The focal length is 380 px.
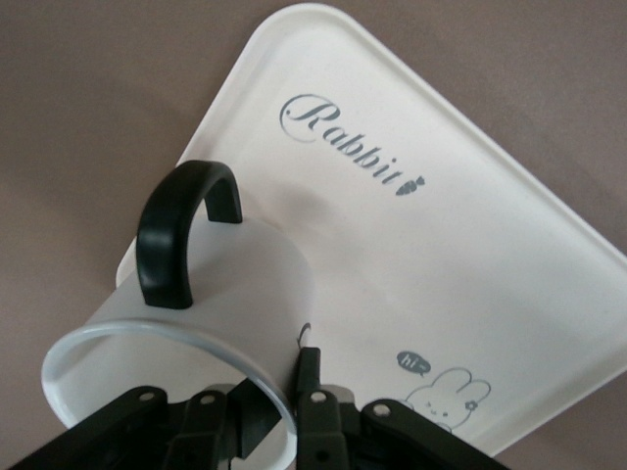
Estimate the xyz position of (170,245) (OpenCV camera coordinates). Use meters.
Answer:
(-0.044, 0.002, 0.114)

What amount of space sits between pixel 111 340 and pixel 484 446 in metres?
0.291

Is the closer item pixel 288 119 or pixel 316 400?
pixel 316 400

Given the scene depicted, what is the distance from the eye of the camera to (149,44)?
19.1 cm

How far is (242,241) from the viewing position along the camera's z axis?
16.3 cm

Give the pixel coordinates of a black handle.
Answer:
(181, 230)

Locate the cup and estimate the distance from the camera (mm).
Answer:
(201,324), 119 mm

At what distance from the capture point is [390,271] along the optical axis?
23.8cm

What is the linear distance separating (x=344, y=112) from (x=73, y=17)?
14.3cm

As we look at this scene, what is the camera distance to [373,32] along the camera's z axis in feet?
0.606

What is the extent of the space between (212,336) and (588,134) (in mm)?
213

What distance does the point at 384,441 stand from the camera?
103mm

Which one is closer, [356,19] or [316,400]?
[316,400]

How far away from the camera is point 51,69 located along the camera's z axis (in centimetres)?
19.8

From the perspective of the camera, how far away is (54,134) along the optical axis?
0.213 metres

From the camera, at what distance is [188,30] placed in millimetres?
188

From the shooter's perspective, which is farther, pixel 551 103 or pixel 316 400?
pixel 551 103

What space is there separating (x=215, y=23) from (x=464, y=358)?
0.849ft

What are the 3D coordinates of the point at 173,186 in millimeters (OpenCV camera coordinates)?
(-46, -17, 121)
